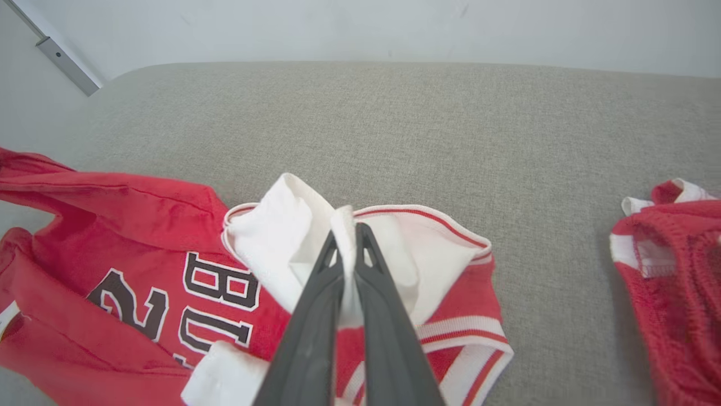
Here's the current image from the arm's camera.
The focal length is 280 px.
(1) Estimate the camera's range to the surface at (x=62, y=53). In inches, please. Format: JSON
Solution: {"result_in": 27.1}
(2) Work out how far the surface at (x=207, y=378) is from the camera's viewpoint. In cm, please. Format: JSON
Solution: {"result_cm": 13.6}
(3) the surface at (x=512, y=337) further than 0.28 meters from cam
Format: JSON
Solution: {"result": false}
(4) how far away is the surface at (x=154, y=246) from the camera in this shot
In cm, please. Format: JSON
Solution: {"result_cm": 21.2}
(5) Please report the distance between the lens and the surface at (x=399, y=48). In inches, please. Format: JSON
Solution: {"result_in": 18.4}
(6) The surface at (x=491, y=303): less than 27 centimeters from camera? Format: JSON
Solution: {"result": true}
